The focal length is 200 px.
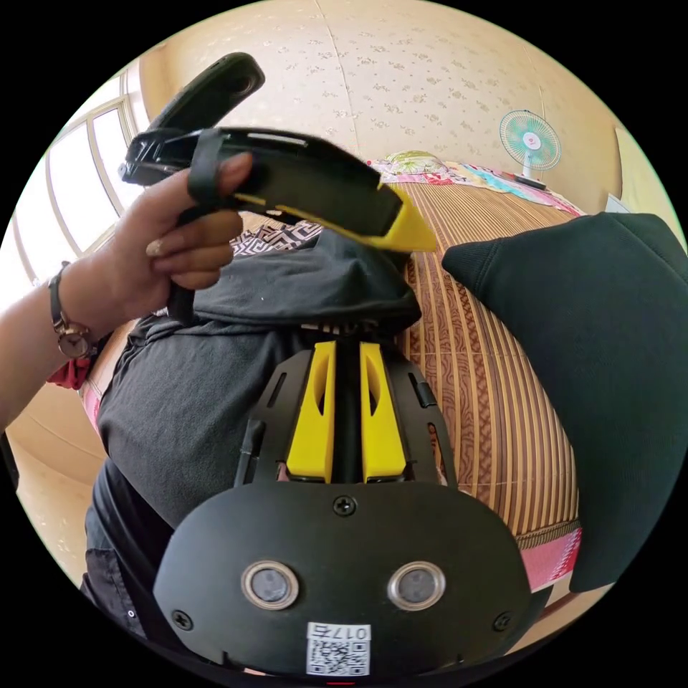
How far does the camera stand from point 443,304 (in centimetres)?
21.5

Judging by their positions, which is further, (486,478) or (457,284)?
(457,284)

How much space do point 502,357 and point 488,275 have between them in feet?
0.290

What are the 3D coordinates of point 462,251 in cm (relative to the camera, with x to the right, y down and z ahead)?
(14.9, -12.6, 19.8)

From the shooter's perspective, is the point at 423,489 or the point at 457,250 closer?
the point at 423,489

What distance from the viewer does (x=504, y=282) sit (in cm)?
15.1

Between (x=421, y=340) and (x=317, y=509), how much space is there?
0.610 feet

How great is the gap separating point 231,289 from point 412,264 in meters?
0.272

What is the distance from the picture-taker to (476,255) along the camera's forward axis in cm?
18.0

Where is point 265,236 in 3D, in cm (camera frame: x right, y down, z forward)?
(-16.8, -26.1, 37.4)

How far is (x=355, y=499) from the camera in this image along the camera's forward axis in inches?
1.79

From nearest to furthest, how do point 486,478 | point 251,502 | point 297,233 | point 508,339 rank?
point 251,502
point 486,478
point 508,339
point 297,233

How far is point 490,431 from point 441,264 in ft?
0.786

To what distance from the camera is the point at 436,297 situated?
224 mm

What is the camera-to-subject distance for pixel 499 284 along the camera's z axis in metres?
0.157

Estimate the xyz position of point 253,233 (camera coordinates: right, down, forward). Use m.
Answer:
(-0.219, -0.299, 0.408)

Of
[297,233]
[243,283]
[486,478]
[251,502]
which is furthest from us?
[297,233]

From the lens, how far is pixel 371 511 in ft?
0.139

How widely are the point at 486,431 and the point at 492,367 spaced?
0.064m

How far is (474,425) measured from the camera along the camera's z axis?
0.136 meters

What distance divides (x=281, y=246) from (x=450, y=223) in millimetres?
361

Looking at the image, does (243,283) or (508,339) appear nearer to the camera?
(508,339)

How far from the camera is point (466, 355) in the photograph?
6.77 inches
